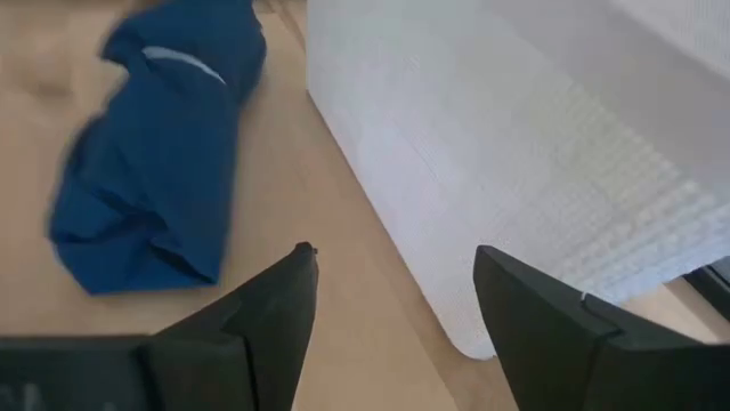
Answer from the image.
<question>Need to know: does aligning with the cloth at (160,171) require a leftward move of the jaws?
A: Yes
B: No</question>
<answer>A</answer>
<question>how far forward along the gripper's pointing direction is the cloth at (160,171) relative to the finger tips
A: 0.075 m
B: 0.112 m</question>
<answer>B</answer>
